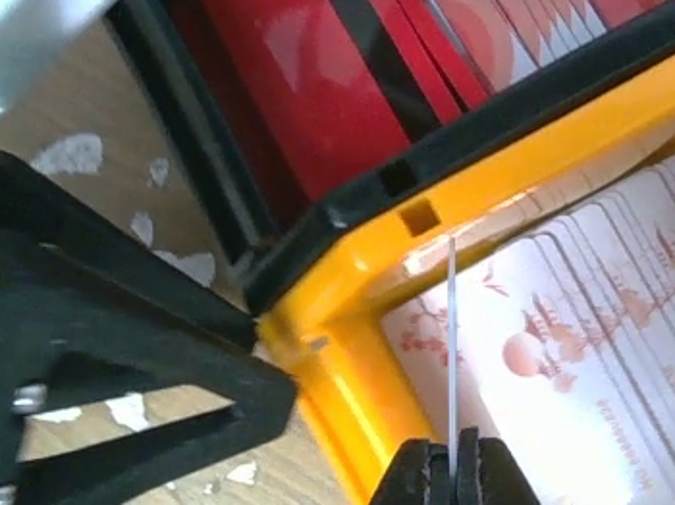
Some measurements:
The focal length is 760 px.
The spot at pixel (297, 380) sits 0.186 m from the camera.
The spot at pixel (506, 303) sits 0.206 m from the camera.
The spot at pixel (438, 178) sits 0.159 m from the camera.
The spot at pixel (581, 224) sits 0.202 m from the camera.
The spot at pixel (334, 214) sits 0.163 m from the camera.
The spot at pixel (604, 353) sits 0.201 m from the camera.
